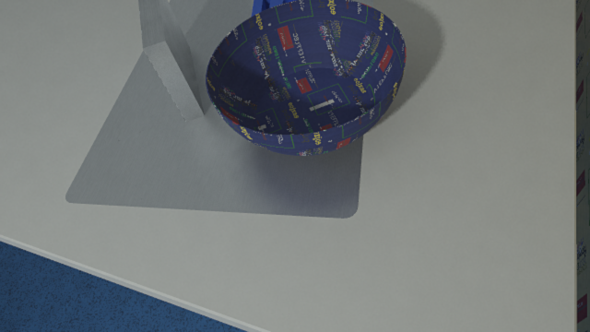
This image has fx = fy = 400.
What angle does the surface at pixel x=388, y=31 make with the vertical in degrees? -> 9 deg
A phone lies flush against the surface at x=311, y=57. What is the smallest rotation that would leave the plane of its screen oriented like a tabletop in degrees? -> 51 deg
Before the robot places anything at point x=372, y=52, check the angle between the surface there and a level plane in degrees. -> 61 deg
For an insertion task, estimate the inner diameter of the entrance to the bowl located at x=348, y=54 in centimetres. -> 17.9 cm
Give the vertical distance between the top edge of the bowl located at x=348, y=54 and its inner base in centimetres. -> 6.6 cm
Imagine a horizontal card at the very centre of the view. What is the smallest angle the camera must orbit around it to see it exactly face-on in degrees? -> 37 deg
